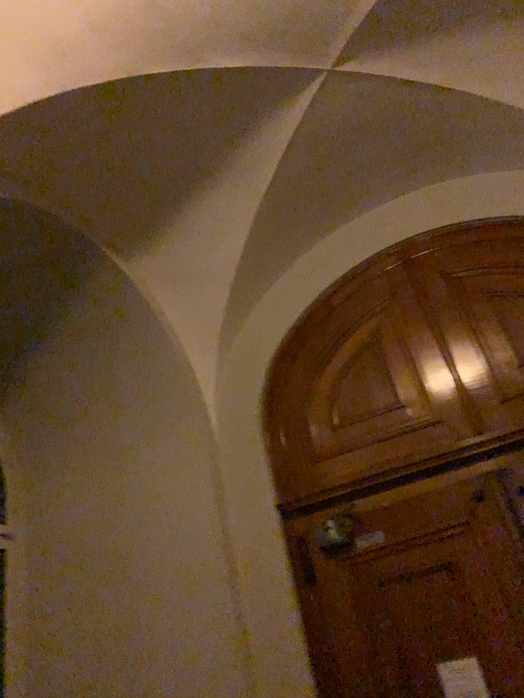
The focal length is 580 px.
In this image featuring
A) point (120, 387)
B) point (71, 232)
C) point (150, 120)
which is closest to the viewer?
point (150, 120)

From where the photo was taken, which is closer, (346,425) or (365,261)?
(346,425)

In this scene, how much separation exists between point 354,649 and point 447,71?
10.8 feet

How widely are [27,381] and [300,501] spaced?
2.10 metres

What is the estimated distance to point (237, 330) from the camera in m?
4.38

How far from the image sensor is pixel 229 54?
299 centimetres

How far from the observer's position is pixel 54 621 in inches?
145

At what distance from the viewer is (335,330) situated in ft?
13.6

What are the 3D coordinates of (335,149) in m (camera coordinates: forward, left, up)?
(3.73, -0.48, 1.23)

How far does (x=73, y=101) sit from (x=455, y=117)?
7.37ft

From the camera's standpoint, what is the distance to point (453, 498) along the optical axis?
318 cm

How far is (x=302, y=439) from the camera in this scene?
3906 mm

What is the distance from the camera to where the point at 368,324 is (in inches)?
159

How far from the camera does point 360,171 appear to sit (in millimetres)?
3953

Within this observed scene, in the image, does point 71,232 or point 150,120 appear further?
point 71,232

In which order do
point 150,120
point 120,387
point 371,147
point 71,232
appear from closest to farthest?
point 150,120, point 71,232, point 371,147, point 120,387

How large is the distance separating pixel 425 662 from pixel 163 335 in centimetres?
254

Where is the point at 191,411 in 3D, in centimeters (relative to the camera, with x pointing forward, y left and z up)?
(405, 49, -49)

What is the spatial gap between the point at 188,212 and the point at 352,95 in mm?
1240

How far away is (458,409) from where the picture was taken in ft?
11.7

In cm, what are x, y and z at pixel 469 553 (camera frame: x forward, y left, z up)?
(306, -110, -112)

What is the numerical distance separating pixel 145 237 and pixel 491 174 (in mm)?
2387
